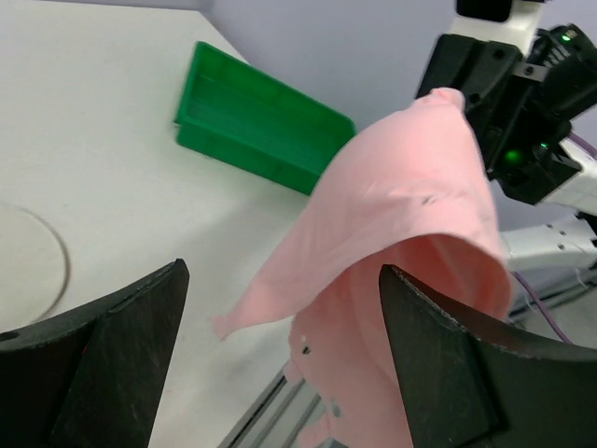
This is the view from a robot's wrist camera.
The TCP must translate sideways to align with the fabric seen at (x=403, y=200), by 1.7 inches right.
The along-axis distance from the fingertips to the fabric seen at (x=403, y=200) works out to 0.4 inches.
